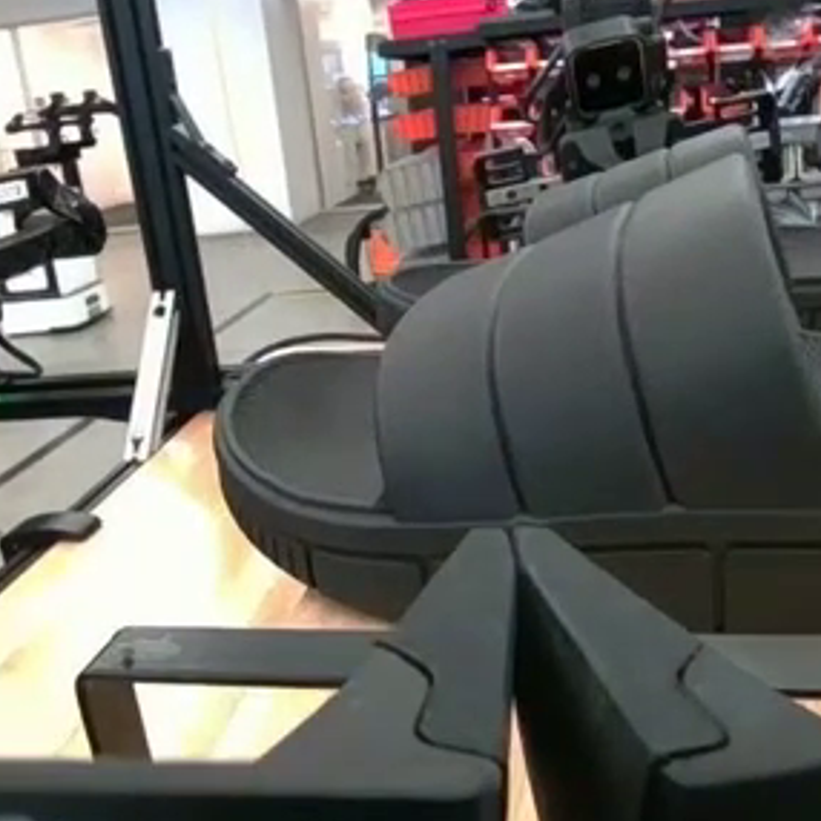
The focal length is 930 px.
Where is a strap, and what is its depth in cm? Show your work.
Position in the image: (592, 377)
Endpoints: (380, 449), (796, 328)
Size in the image = sqrt((796 - 380)**2 + (449 - 328)**2) = 433 px
Actual size ~ 7.8 cm
Depth = focal length * actual size / size in the image = 930 * 7.8 / 433 = 16.8 cm
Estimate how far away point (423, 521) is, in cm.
17.7
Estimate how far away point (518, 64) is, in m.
2.213
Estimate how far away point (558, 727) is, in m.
0.080
